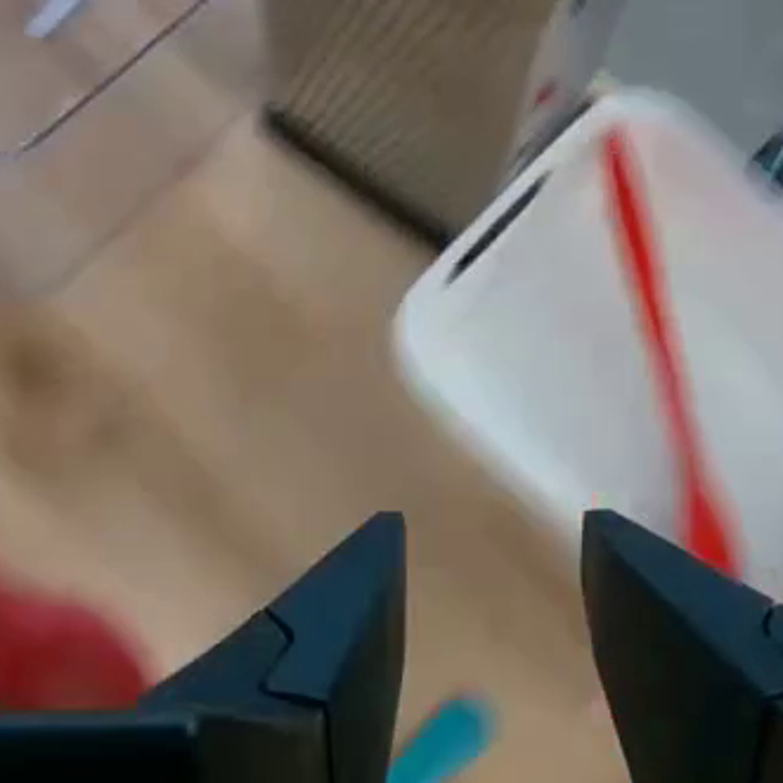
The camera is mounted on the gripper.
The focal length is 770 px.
What lateral offset do the fingertips have to make up to be aligned with the red spatula seen at (57, 663)? 0.151 meters left.
In the direction the gripper is pointing, how far off is the red spatula seen at (57, 663)? Approx. 0.136 meters.
In the wrist cam, what up/down offset separates the end effector's pointing axis from the red spatula seen at (57, 663)? 0.127 meters down.
